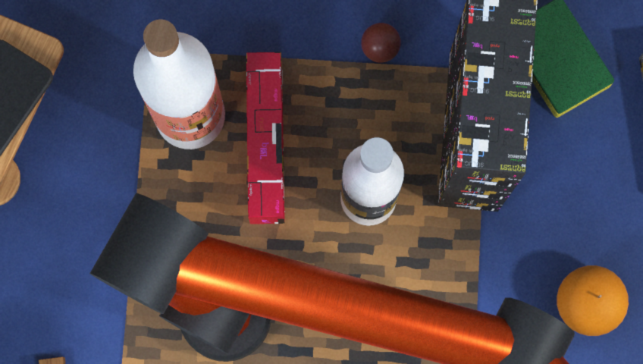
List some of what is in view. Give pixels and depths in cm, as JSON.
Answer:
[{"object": "ball", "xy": [381, 42], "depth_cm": 155.1}, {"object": "sponge", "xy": [566, 61], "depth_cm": 156.8}]

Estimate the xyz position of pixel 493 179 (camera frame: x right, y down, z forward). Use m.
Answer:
(0.164, -0.003, 1.391)

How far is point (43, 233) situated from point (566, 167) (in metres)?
0.565

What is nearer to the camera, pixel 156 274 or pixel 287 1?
pixel 156 274

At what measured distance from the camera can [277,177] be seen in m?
1.519

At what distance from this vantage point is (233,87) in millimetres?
1585

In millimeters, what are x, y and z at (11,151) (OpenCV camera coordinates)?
(-307, -30, 1447)

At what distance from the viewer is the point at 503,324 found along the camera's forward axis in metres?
1.343

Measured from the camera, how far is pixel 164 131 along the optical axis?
151.7 centimetres

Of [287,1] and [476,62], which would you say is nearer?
[476,62]

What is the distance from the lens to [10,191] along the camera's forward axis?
5.110 ft

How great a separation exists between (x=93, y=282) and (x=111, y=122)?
175mm

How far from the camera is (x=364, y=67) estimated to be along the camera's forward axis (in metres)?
1.590

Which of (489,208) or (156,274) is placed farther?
(489,208)

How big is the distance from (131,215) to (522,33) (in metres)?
0.411

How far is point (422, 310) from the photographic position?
131.3 cm

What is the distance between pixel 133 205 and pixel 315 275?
172 mm

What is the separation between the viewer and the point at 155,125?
1577 millimetres
